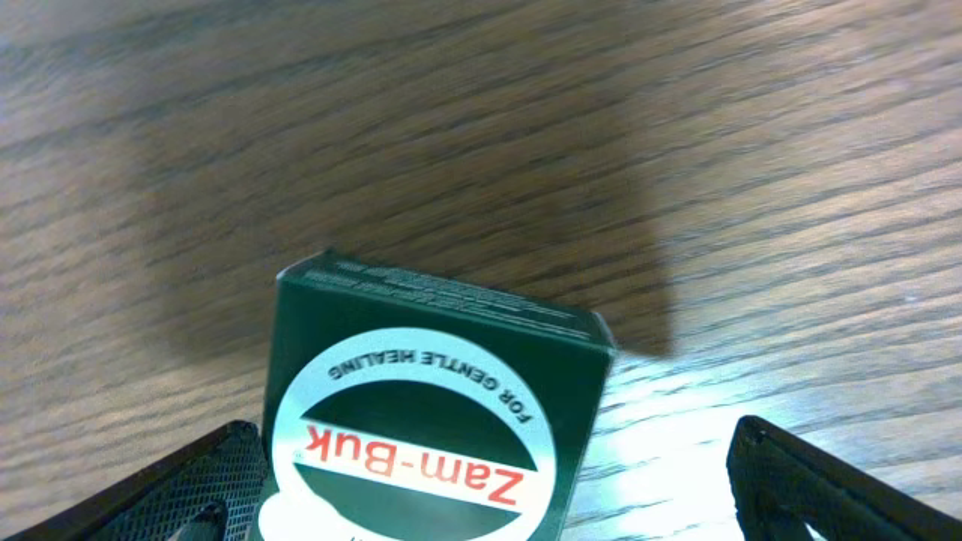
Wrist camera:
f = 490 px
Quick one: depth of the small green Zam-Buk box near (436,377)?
Roughly 0.090 m.
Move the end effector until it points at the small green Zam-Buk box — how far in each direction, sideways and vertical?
Left: 0.008 m, up: 0.015 m.
